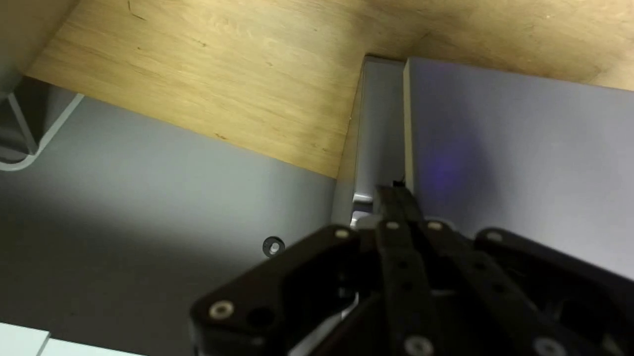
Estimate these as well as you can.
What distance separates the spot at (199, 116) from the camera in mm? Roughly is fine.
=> About 823 millimetres.
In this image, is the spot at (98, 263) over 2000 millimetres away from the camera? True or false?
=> False.
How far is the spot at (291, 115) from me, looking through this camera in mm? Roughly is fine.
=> About 787 millimetres.
